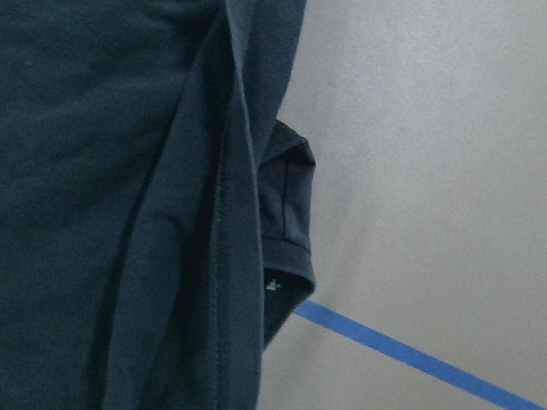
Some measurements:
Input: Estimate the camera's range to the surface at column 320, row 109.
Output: Roughly 25.5 centimetres.
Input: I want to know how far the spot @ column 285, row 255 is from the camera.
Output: The camera is 22.9 centimetres from the spot @ column 285, row 255.
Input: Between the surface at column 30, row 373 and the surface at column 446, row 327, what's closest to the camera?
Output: The nearer one is the surface at column 30, row 373.
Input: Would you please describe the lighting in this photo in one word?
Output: Dim
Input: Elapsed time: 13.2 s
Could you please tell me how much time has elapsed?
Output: The elapsed time is 13.2 s.
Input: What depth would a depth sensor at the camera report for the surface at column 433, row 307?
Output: 26.3 centimetres or so.
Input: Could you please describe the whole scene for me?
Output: A dark, folded piece of clothing or cloth covers the left side of the view, lying on a plain, pale surface. A straight blue stripe runs across the surface from the edge of the cloth towards the lower right. The rest of the surface in view looks empty.
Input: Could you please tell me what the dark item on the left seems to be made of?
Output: It seems to be made of a soft fabric.
